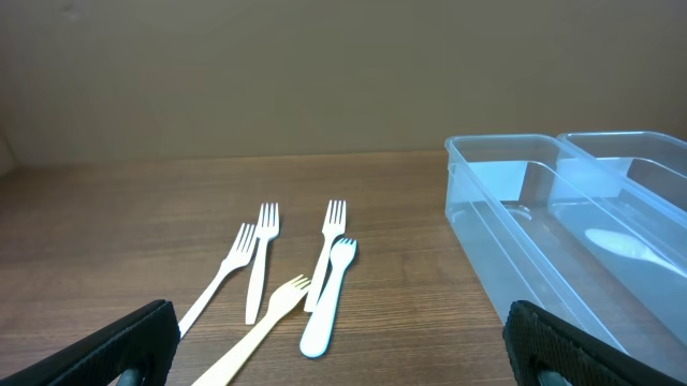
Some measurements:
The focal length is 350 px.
Question: The white plastic fork at (237,261) - right of the hand or not? Write 1 for yes and 0 for no.
Answer: 0

Question: How far past the fingertips, in the pointing direction, is the white plastic fork at (237,261)?
Answer: 23.5 centimetres

